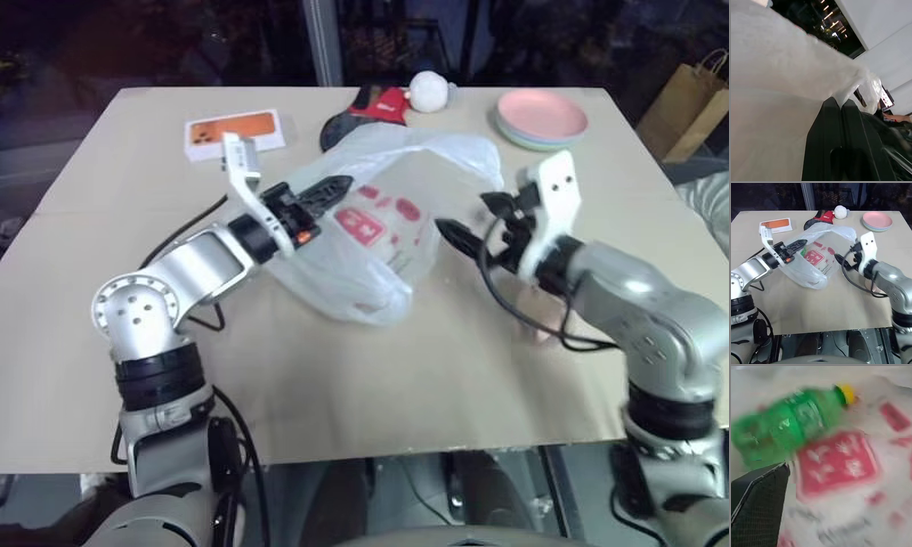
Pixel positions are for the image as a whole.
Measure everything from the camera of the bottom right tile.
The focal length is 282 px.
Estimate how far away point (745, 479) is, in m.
0.08
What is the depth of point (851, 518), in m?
0.25
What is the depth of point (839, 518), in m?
0.26
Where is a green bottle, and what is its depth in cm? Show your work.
Position in the image: (782, 424)
Edge pixels: (783, 398), (805, 444)
Size in pixels = sqrt((805 - 783)**2 + (444 - 398)**2) = 51 px
True size ~ 4.9 cm
Distance = focal length * true size / size in pixels = 282 * 4.9 / 51 = 27.1 cm
